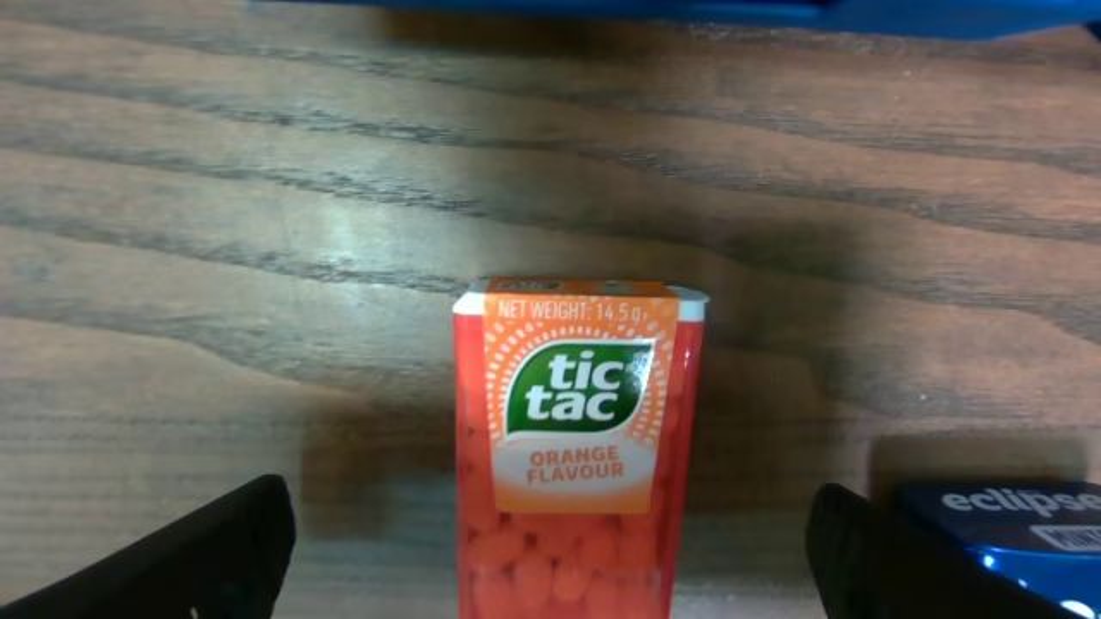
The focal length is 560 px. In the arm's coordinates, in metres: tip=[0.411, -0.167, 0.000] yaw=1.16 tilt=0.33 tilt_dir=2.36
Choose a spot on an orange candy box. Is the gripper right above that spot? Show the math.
Orange candy box: at (578, 429)
Going straight down, the gripper lands at: (539, 517)
Gap right in the image ≈ 0.006 m
Gap up in the image ≈ 0.018 m
Image right, in the arm's axes = (cos(yaw), sin(yaw)) = (cos(1.16), sin(1.16)) = (0.399, 0.917)
Image up, in the arm's axes = (-sin(yaw), cos(yaw)) = (-0.917, 0.399)
Move = gap right × image right + gap up × image up = 0.006 × (0.399, 0.917) + 0.018 × (-0.917, 0.399) = (-0.014, 0.013) m
Goal = tip + move = (0.411, -0.167) + (-0.014, 0.013) = (0.397, -0.154) m
Length of the move = √((-0.014)² + 0.013²) = 0.019 m
Lined up (within 0.02 m)? 0.019 < 0.02, so yes
